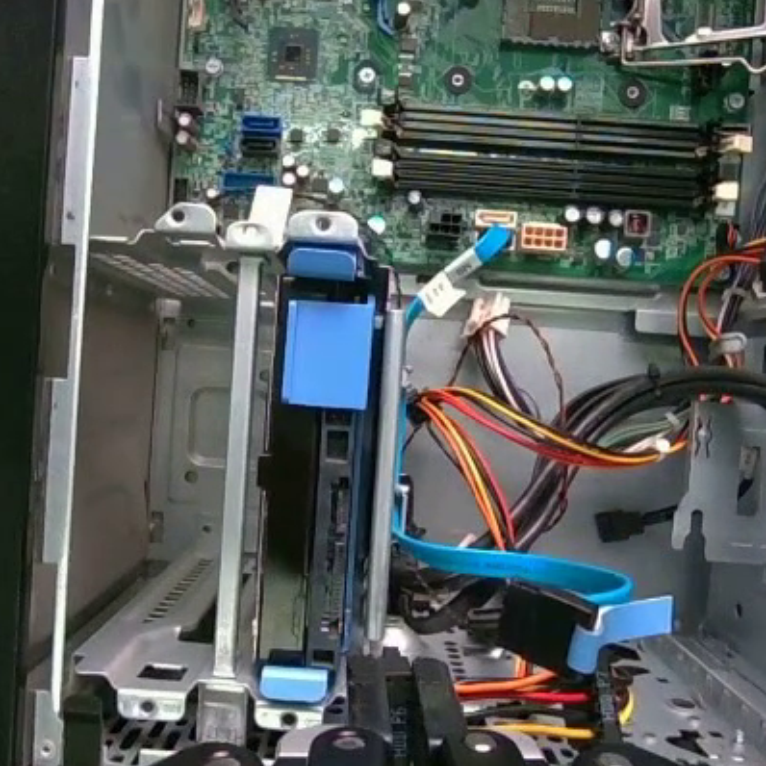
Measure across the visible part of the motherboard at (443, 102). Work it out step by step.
Real span ≈ 24.2 cm
Opposite edges: (178, 99), (748, 107)
Span in pixels = √((748 - 178)² + (107 - 99)²) = 570 px
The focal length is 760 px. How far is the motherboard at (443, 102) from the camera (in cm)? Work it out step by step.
Depth = focal length · real span / span in pixels = 760 · 24.2 / 570 = 32.3 cm
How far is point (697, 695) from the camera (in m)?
0.26
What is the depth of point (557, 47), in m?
0.32
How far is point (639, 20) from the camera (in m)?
0.32
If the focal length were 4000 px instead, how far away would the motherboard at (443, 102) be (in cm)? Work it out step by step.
Depth = focal length · real span / span in pixels = 4000 · 24.2 / 570 = 169.8 cm
